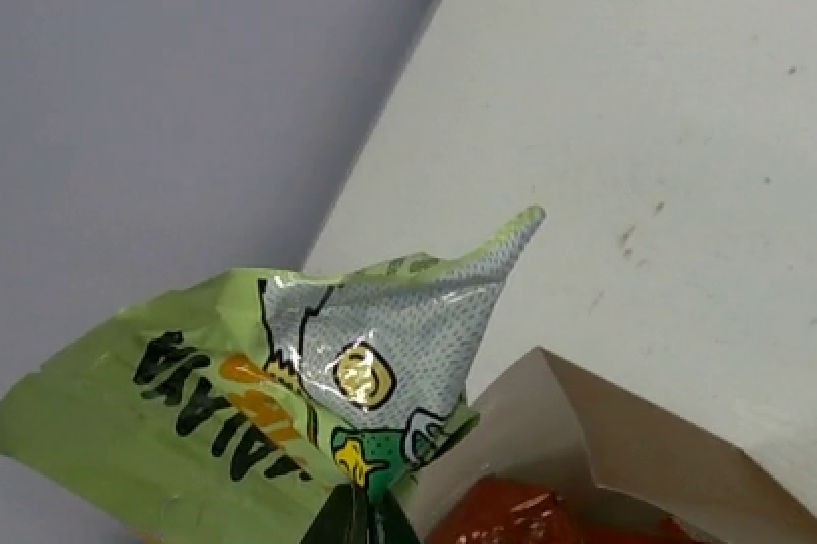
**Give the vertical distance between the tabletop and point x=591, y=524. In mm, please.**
212

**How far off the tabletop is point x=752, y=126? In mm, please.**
0

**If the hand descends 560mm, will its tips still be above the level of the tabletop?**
no

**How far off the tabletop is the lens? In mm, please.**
517

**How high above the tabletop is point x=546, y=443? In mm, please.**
248

